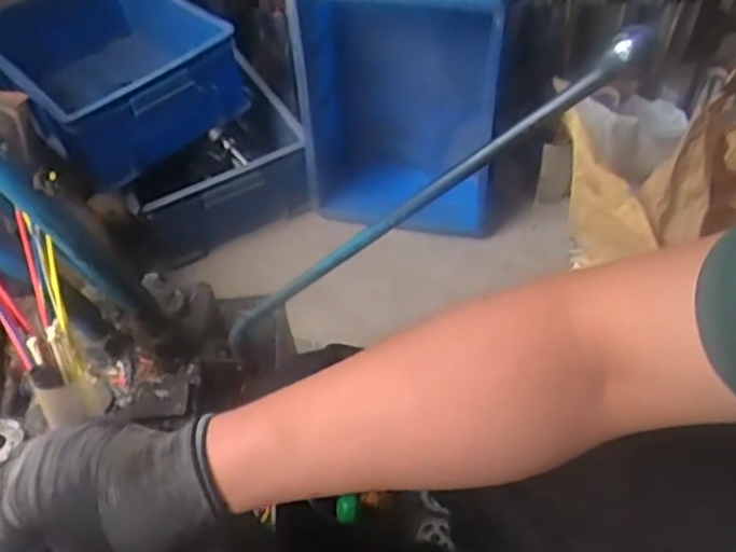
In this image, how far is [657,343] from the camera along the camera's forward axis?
0.371m

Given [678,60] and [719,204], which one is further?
[678,60]

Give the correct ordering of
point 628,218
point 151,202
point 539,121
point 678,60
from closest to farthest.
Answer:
point 539,121 < point 628,218 < point 151,202 < point 678,60

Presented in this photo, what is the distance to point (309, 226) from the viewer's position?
1250mm

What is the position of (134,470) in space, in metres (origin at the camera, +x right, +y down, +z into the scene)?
(-0.132, 0.110, 0.404)

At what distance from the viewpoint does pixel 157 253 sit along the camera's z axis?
3.803ft

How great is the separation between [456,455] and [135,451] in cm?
18.5

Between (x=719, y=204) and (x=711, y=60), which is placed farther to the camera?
(x=711, y=60)

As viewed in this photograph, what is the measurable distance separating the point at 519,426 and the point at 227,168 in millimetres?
883

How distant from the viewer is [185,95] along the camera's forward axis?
3.450 ft

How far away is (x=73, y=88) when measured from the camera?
1.176m

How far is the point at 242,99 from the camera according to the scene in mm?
1134

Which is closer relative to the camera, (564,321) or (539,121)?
(564,321)

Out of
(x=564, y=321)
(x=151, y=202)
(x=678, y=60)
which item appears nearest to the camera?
(x=564, y=321)

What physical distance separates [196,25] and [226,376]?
613 millimetres

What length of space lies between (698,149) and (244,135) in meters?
0.687

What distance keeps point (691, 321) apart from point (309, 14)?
0.742 m

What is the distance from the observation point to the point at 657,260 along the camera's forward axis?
1.257 feet

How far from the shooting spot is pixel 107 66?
1.197 metres

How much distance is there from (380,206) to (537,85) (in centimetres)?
35.8

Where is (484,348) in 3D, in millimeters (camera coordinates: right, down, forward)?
(64, 40, 393)

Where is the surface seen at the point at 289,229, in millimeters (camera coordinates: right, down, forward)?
(-135, -81, 1235)

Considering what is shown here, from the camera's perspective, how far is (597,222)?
939 mm
